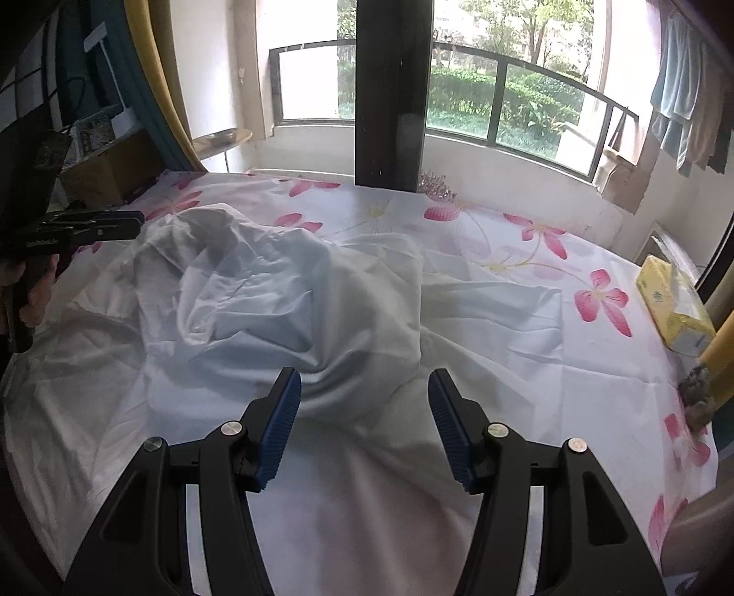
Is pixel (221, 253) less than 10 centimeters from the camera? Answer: nope
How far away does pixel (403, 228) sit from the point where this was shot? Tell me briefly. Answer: It's about 30.0 centimeters away.
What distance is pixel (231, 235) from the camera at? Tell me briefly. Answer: 22.9 centimeters, roughly.
